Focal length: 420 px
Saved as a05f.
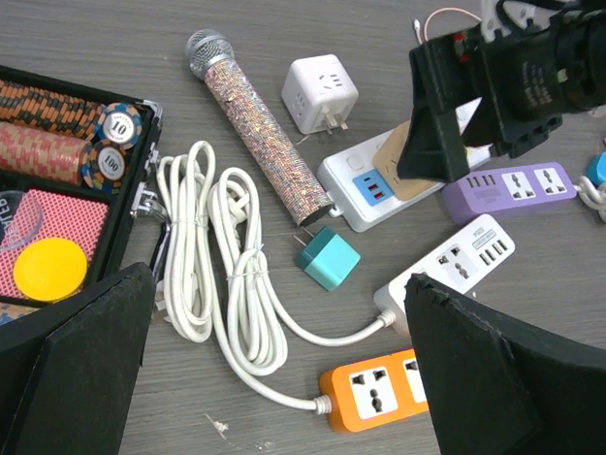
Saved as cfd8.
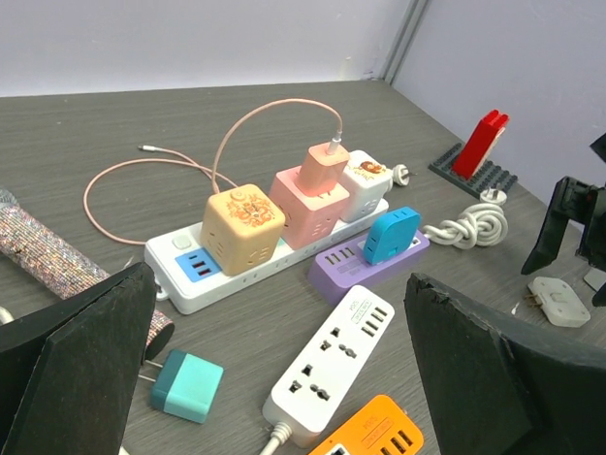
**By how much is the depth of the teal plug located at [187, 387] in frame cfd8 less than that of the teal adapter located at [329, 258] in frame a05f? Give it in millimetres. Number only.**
63

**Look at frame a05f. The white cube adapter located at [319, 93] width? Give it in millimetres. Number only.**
81

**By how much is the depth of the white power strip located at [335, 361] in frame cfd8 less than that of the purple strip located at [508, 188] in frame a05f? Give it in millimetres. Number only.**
105

